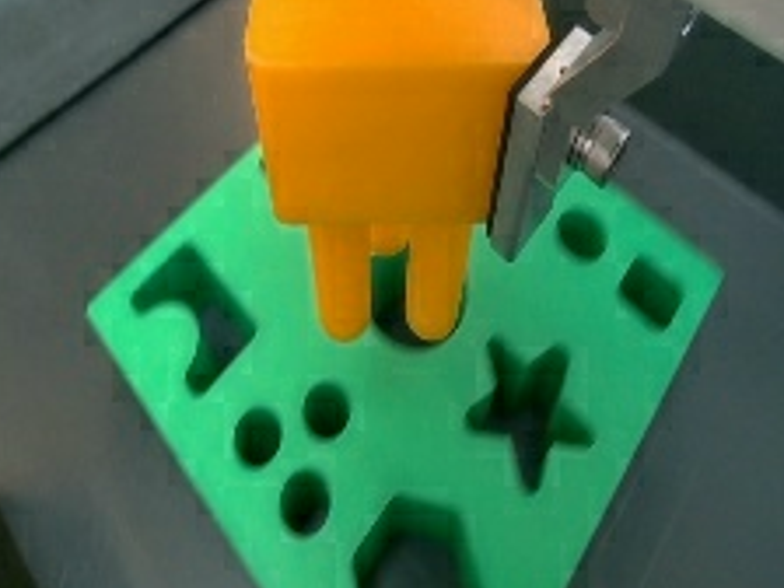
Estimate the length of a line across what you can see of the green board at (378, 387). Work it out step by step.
True size ≈ 24.1 cm
Edges: (133, 262), (606, 504)
Size in the image = sqrt((606 - 133)^2 + (504 - 262)^2) = 531 px
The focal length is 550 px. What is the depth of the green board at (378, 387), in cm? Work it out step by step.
Depth = focal length * true size / size in the image = 550 * 24.1 / 531 = 25.0 cm
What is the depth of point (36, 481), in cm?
28.3
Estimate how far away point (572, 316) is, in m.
0.26
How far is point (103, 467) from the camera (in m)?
0.28
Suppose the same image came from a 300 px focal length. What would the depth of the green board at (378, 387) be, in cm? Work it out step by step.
Depth = focal length * true size / size in the image = 300 * 24.1 / 531 = 13.6 cm
